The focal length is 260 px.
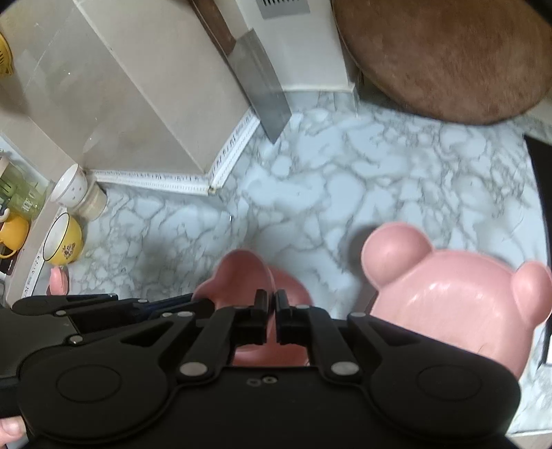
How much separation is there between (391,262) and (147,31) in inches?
14.17

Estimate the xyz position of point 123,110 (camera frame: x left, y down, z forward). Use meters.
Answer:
(0.182, -0.154, 0.253)

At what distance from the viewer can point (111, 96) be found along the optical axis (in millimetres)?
233

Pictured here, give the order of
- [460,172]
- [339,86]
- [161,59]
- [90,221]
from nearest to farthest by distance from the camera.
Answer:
[161,59]
[460,172]
[339,86]
[90,221]

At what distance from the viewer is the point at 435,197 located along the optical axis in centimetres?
29.7

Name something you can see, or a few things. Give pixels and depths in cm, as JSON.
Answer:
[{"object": "grey metal cleaver blade", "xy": [262, 83], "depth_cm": 36.9}, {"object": "bear plate", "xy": [459, 297], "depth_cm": 20.6}]

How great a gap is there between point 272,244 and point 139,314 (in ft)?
0.705

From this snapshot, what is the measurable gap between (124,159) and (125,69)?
236 millimetres

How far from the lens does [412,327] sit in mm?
217

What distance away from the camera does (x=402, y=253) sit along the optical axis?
236 millimetres

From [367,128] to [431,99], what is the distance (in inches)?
5.13

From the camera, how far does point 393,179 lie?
0.331 m

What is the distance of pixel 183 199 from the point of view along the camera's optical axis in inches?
16.33

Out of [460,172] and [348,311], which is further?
[460,172]

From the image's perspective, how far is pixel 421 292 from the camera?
0.733 feet

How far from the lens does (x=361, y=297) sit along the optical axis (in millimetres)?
275

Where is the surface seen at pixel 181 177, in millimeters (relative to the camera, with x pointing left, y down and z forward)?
(138, -89, 373)

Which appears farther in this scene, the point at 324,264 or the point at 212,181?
the point at 212,181
